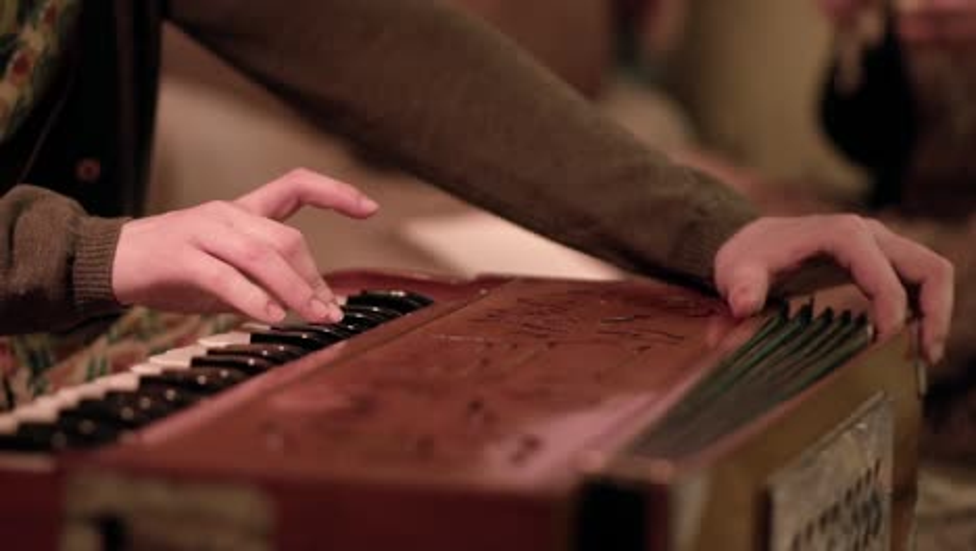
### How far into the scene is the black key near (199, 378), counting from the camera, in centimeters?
Approx. 146.0 centimeters.

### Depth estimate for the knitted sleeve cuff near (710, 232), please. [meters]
Approx. 1.831 meters.

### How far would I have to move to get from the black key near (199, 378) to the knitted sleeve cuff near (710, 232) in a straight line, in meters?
Approx. 0.514 meters.

